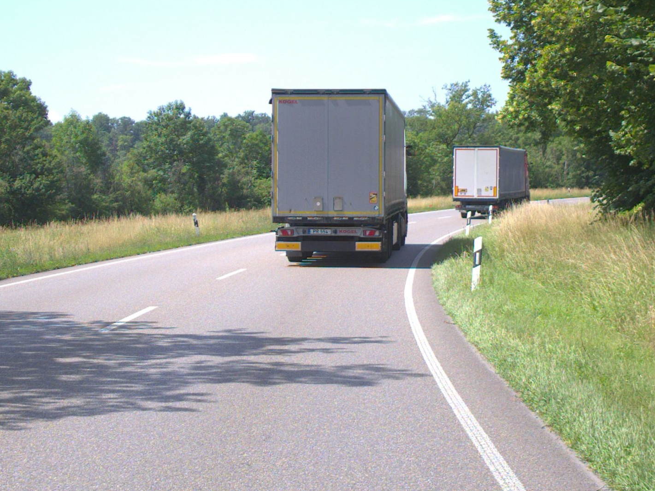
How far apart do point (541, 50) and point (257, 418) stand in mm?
22087

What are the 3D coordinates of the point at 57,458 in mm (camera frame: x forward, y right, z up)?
(9403, -1608, -1260)

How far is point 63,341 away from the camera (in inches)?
664

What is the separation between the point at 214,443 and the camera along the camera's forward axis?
32.6 ft

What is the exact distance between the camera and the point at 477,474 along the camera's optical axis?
9.00 m

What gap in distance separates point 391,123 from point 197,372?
2059 cm

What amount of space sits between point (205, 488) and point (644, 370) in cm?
615

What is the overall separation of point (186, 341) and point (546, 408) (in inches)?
249

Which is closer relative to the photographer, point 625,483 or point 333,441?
point 625,483

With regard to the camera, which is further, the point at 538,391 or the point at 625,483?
the point at 538,391

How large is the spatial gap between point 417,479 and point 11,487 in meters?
2.23

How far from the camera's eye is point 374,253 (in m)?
35.7

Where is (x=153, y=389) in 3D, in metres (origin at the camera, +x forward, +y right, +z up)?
(12.72, -1.41, -1.16)

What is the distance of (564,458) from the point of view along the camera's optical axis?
956cm

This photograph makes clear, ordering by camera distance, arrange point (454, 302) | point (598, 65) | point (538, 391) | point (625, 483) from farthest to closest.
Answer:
point (598, 65) → point (454, 302) → point (538, 391) → point (625, 483)

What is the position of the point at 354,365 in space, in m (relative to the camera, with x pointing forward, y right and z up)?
(14.86, 0.25, -1.11)

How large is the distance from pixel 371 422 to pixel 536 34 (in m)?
22.3

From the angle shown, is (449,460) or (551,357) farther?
(551,357)

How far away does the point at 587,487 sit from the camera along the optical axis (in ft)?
28.3

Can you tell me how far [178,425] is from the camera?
10776 mm

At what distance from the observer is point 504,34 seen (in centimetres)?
3254

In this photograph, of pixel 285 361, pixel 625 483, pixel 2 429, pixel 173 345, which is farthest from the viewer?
pixel 173 345

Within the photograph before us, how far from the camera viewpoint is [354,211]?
113 ft
